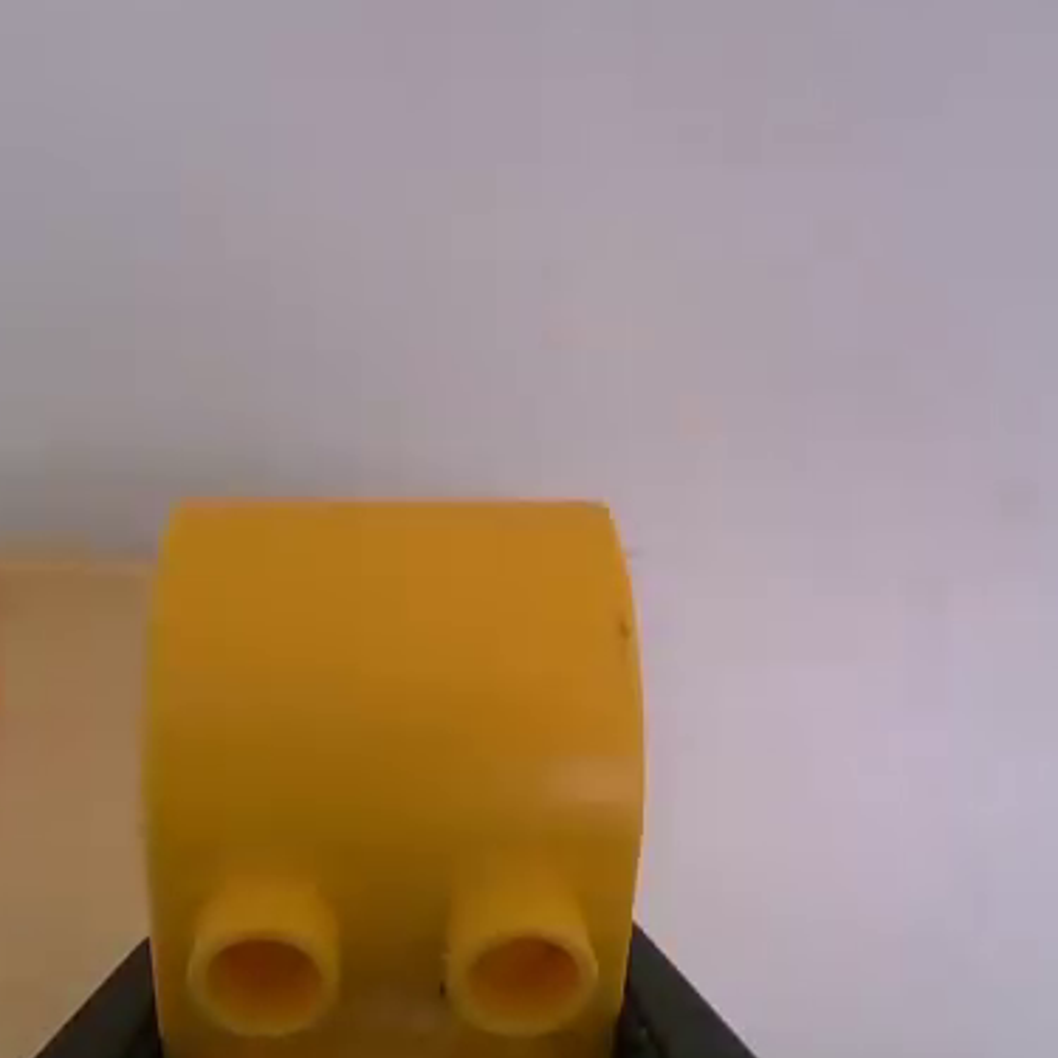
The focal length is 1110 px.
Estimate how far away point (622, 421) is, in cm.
21.8
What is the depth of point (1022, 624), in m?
0.212
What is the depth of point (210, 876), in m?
0.070
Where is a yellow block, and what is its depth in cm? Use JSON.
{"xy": [396, 780], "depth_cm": 6.9}
